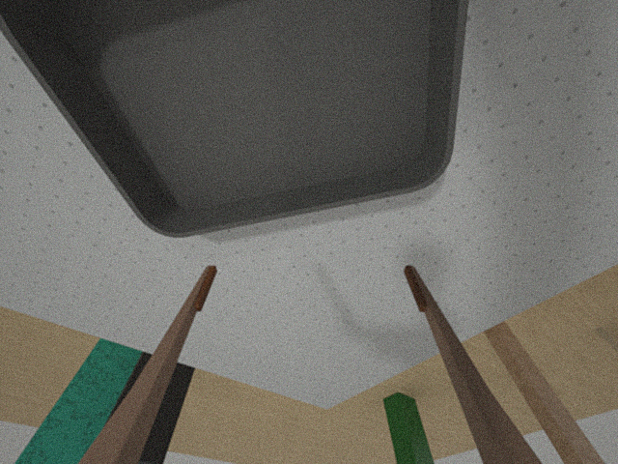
Which side of the fingers is the tray located at 249,100 on, and how far over? I need it in cm. No need to be exact. Leave out the unit. Positive means left. 4
Sideways move to line up with pixel 601,127, please. I need it in cm. No need to be exact. Leave out the unit. Count left as positive. -23
is pixel 228,16 more right than the gripper fingers Nope.
Give me the fingertip distance to pixel 250,165. I need it in cm. No need to be exact. Leave out the unit. 13
Let me know the depth of the tray located at 249,100. I need it in cm. No need to be exact. Leave out the unit. 19
